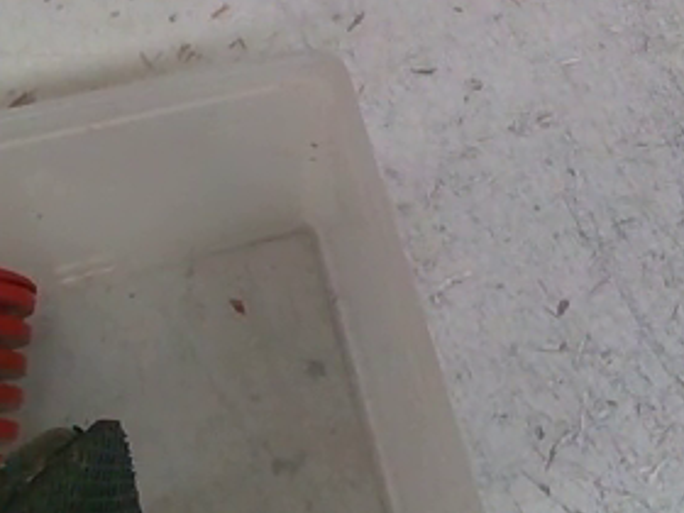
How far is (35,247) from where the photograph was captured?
10.03 inches

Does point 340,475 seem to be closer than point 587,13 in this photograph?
Yes

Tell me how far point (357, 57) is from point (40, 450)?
0.655 feet

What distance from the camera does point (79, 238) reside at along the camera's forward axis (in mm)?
255

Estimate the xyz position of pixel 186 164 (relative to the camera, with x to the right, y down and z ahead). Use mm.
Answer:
(-41, -25, 262)

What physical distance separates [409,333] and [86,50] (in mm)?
121

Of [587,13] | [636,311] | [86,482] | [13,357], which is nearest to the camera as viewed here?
[86,482]

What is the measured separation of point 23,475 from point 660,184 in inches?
8.26

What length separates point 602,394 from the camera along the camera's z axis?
23.8cm

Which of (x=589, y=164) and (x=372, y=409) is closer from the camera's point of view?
(x=372, y=409)

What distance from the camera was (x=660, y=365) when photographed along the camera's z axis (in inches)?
9.46

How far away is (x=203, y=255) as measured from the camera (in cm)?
25.3

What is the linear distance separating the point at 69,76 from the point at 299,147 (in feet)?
0.219

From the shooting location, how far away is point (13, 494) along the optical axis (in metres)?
0.083

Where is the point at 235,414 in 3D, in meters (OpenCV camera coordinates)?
(-0.024, 0.037, 0.239)

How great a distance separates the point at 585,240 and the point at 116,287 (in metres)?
0.121

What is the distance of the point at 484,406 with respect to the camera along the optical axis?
238mm

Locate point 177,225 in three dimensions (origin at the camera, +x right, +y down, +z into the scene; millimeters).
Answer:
(-42, -8, 256)

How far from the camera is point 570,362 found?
9.50 inches

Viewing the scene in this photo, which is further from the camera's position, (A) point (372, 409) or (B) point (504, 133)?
(B) point (504, 133)

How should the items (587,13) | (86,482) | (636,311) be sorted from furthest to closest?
(587,13)
(636,311)
(86,482)

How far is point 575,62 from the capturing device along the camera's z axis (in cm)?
27.1

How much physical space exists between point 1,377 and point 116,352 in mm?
28
